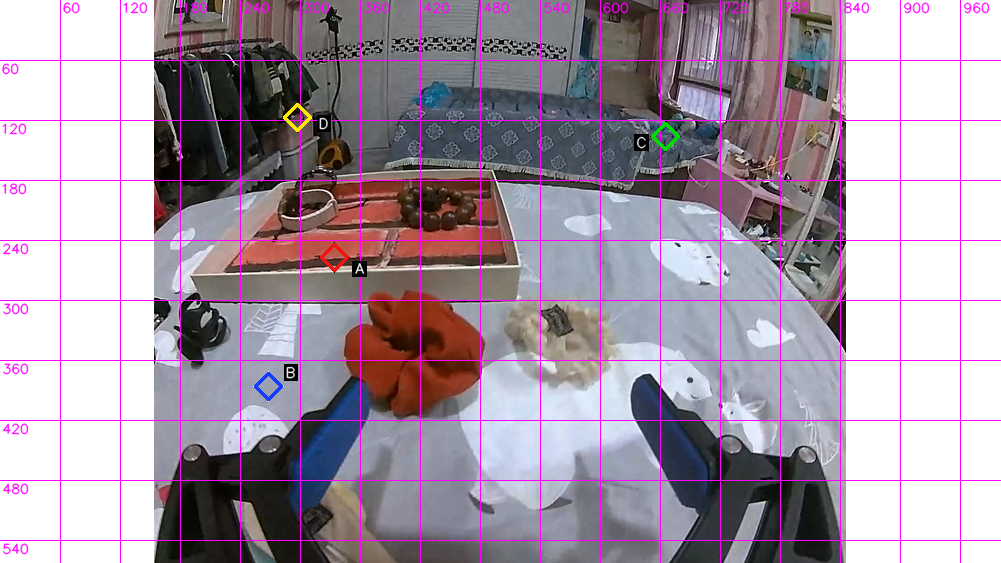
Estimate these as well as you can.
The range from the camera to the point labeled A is 30 cm.
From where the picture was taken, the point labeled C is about 151 cm away.
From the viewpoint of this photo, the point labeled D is 211 cm away.
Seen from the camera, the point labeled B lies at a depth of 18 cm.
